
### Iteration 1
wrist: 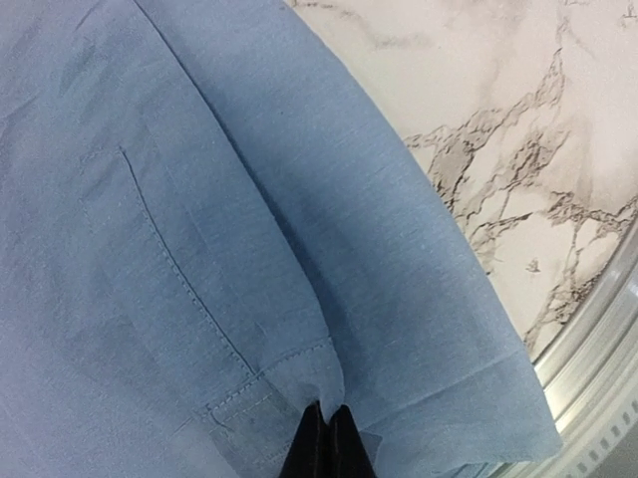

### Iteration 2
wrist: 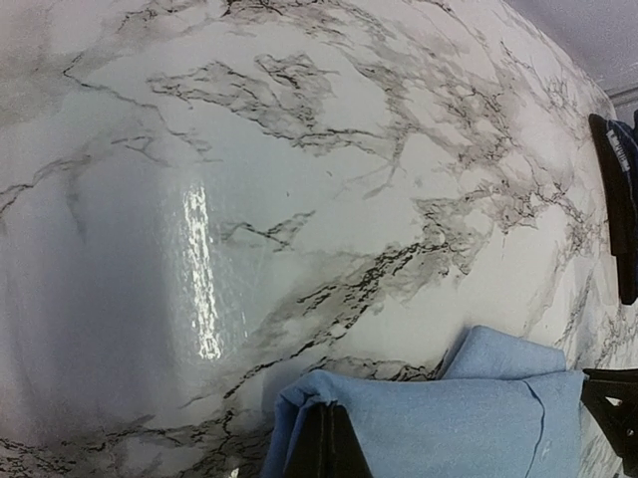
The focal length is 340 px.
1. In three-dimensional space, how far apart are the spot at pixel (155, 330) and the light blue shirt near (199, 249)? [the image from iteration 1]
Somewhere around 1.5 inches.

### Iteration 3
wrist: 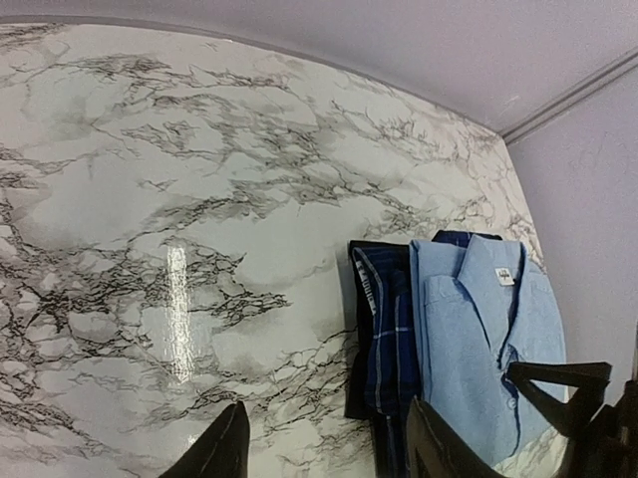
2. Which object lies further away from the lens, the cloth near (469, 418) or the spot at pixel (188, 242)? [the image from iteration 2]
The cloth near (469, 418) is farther.
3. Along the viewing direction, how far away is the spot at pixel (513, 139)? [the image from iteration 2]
Estimated at 7.6 inches.
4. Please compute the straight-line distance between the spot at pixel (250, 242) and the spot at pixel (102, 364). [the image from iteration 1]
Around 3.4 inches.
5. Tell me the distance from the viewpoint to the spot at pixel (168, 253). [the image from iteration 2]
Maybe 3.7 inches.
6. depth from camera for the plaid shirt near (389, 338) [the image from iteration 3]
It's 10.7 inches away.
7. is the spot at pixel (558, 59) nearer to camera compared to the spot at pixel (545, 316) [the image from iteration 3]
nope
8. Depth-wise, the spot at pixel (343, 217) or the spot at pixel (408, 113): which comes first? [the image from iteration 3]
It's the spot at pixel (343, 217).
